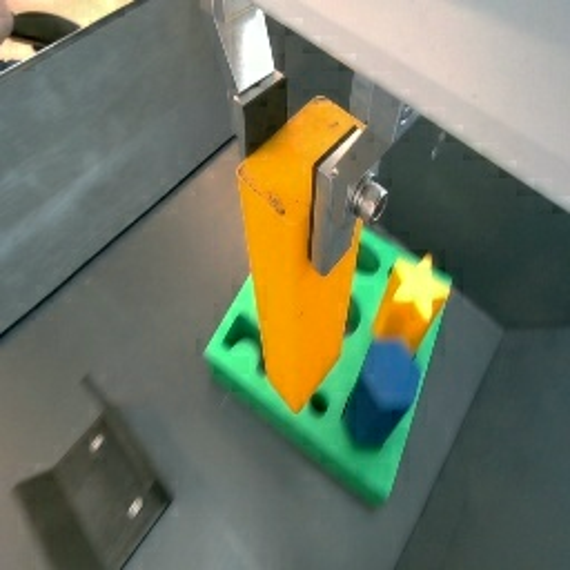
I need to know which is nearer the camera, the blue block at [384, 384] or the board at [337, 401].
That's the blue block.
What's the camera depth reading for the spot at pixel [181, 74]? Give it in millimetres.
The spot at pixel [181, 74] sits about 578 mm away.
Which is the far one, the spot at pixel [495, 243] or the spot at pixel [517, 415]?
The spot at pixel [495, 243] is the more distant one.
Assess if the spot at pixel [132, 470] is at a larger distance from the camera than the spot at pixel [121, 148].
Nope
